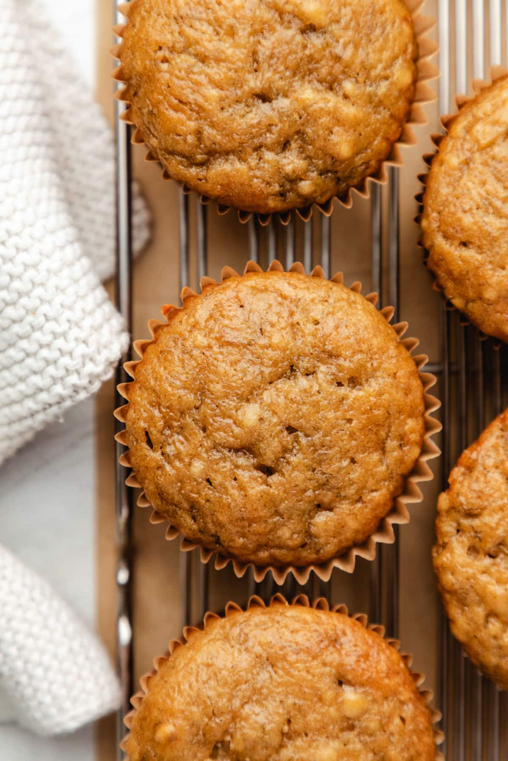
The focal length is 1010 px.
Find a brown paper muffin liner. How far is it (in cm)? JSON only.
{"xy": [398, 505], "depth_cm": 23.4}
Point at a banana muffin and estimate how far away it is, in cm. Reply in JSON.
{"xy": [274, 419], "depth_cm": 22.5}
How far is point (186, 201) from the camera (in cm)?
25.6
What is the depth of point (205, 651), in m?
0.223
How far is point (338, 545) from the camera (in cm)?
23.0
